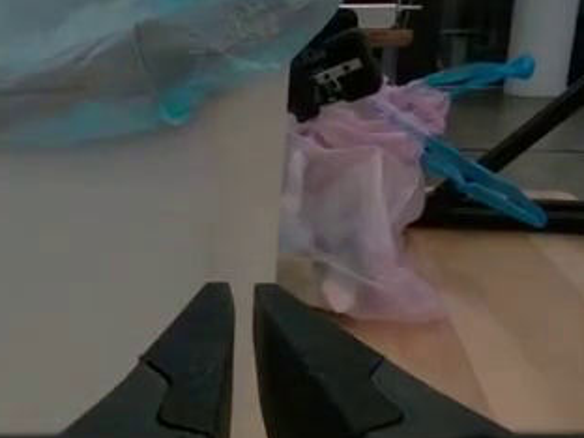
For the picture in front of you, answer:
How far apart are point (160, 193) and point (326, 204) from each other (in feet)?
1.149

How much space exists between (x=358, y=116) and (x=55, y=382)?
17.76 inches

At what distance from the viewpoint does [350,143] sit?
0.586 meters

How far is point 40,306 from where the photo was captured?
0.218 m

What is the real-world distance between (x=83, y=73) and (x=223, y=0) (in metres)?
0.048

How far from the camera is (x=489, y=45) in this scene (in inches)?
217.34

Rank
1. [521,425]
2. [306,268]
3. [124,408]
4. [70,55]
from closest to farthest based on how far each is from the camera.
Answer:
[124,408], [70,55], [521,425], [306,268]

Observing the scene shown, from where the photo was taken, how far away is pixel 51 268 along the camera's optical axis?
213 millimetres

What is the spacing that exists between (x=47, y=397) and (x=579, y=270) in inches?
22.16

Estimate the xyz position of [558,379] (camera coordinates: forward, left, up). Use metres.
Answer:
(0.458, -0.182, -0.111)

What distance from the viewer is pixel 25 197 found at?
20.3cm

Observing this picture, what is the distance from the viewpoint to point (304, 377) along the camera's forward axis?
7.7 cm

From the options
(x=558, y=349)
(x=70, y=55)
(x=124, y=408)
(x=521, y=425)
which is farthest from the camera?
(x=558, y=349)

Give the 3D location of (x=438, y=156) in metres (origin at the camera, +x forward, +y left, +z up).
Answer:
(0.633, -0.142, 0.063)

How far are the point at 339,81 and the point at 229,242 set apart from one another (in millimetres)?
385

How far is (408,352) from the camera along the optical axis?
1.574 feet

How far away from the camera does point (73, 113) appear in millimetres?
187

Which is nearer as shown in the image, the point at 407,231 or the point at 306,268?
the point at 306,268

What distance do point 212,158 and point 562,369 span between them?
370mm

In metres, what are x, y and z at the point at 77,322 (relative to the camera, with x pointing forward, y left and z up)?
(0.219, 0.081, -0.039)

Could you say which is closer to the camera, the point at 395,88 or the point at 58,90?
the point at 58,90

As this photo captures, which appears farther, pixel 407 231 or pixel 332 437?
pixel 407 231

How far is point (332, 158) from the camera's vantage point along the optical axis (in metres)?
0.547
